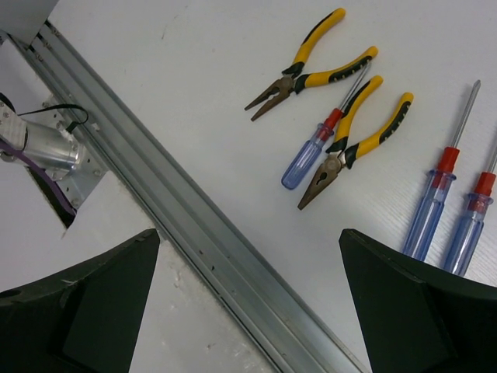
State whether the gripper appears to the left or right of the pliers near x=290, y=83 in the photo. Left.
Tell me whether the metal rail near x=296, y=341 needs to go down or up in the image to reach the pliers near x=290, y=83. Up.
Is the metal rail near x=296, y=341 to the right of the tool center point of the end effector? (Y/N) Y.
Does 10 centimetres of forward motion undershoot the pliers near x=290, y=83, in terms of where the gripper's fingertips end up? (Y/N) Y.
